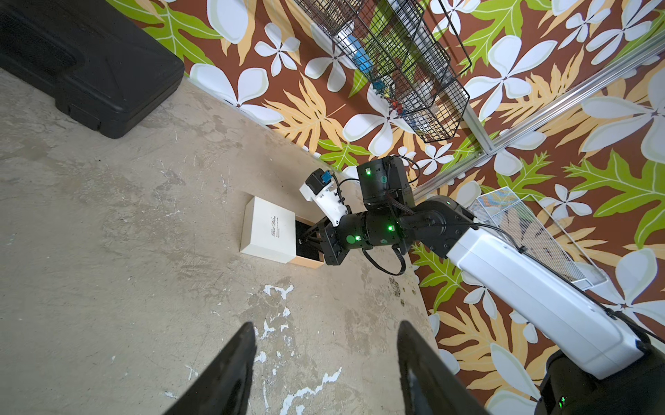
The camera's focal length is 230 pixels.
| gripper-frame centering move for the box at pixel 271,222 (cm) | left 10.6, down 13.0 |
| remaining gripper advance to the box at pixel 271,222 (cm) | 29.9 |
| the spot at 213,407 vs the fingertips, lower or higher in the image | lower |
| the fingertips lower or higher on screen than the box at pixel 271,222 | lower |
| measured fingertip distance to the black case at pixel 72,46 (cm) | 44.7 |
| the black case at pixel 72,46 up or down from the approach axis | up |
